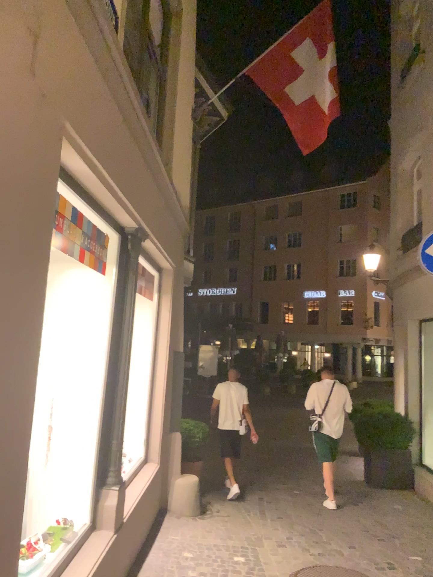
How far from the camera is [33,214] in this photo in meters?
1.77

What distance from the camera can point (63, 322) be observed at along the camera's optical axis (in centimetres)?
364

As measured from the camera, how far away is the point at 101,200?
298 centimetres

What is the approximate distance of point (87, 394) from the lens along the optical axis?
3.57 m

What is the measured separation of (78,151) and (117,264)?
157 centimetres

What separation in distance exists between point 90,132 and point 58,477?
2475mm

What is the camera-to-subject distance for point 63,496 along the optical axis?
348cm

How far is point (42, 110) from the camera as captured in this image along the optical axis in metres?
1.81

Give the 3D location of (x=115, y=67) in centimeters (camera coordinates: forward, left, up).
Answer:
(257, 54, 114)

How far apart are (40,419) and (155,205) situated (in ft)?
6.42

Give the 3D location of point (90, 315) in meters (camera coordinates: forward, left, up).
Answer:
(3.63, 0.94, -0.25)

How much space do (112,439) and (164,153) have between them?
249 cm

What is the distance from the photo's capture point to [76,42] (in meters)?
2.08

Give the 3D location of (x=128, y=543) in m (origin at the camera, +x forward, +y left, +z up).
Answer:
(3.93, 0.71, -2.12)

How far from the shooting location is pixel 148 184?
150 inches

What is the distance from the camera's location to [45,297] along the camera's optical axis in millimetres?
3650
